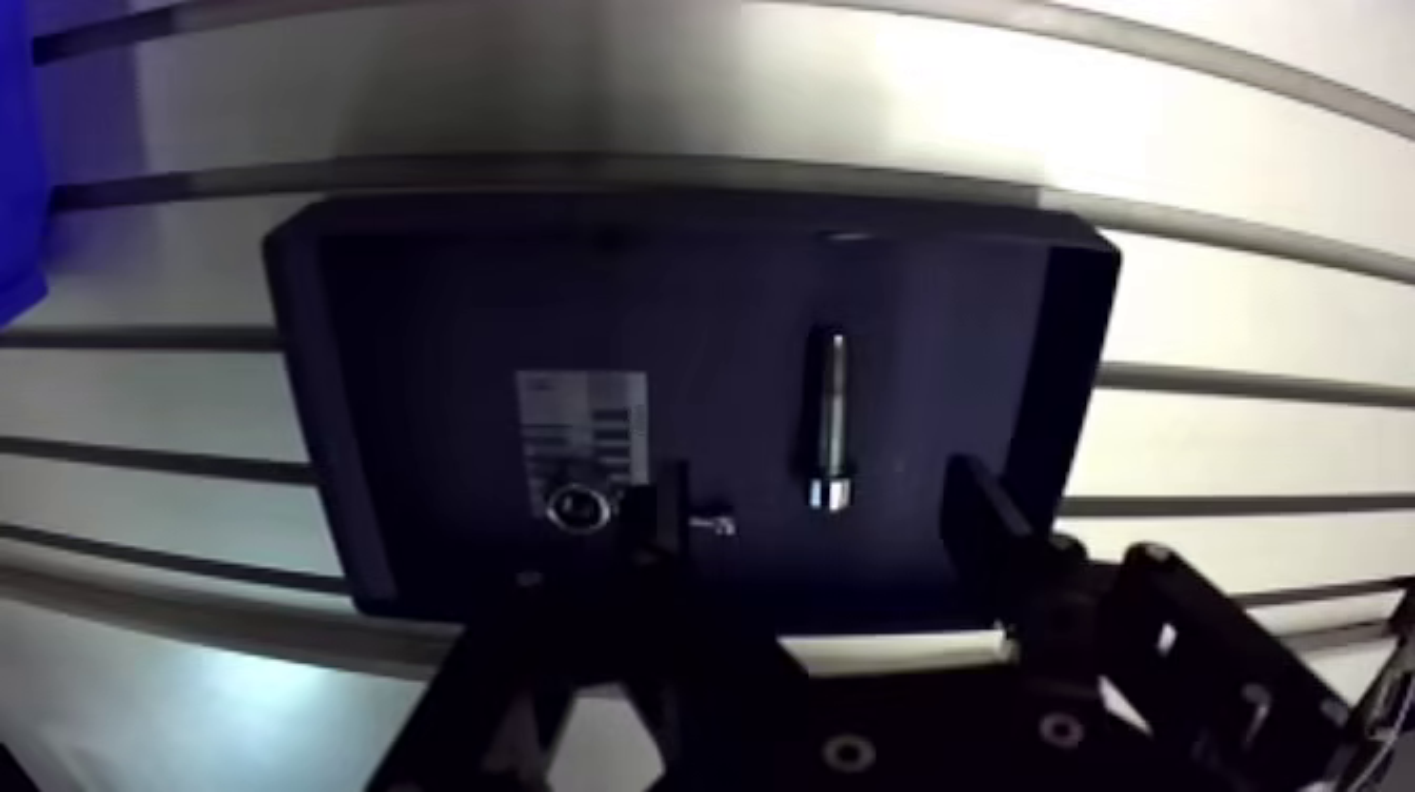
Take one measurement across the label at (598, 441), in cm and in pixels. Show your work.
Real size ≈ 3.6 cm
Opposite edges: (522, 443), (646, 440)
Apparent size = sqrt((646 - 522)^2 + (443 - 440)^2) = 124 px
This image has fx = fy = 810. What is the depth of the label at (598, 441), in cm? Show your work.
Distance = focal length * real size / apparent size = 810 * 3.6 / 124 = 23.5 cm
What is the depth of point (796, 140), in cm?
19.2
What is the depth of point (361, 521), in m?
0.221
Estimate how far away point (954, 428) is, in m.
0.224
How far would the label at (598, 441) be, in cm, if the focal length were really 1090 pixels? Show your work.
Distance = focal length * real size / apparent size = 1090 * 3.6 / 124 = 31.6 cm
